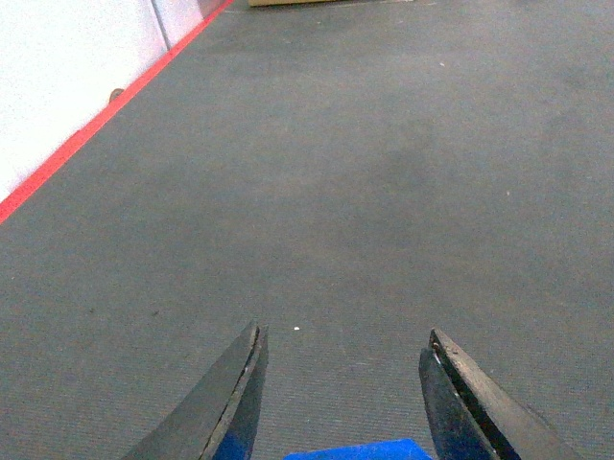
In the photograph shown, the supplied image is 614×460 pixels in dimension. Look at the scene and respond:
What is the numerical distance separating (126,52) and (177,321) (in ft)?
2.469

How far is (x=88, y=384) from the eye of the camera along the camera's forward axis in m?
0.333

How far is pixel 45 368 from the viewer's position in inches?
13.75

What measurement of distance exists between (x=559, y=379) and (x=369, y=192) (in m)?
0.281

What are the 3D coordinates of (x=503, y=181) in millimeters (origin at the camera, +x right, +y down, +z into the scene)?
(230, -70, 474)

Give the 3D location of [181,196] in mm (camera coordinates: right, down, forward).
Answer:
(-180, -56, 522)

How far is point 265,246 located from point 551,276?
28.8 centimetres

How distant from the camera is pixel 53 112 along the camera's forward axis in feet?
2.227

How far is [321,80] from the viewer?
761mm

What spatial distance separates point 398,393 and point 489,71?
2.151 ft

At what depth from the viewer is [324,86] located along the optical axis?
73.6cm

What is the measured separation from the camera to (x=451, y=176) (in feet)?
1.610

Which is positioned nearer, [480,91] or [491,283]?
[491,283]

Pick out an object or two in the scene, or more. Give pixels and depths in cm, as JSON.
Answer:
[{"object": "red strip", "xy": [95, 121], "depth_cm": 75.5}, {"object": "white wall", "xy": [58, 67], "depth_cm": 68.6}]

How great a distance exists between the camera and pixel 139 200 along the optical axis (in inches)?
20.78

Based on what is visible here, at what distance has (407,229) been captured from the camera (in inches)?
16.86

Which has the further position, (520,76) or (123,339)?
(520,76)

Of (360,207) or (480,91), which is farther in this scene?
(480,91)
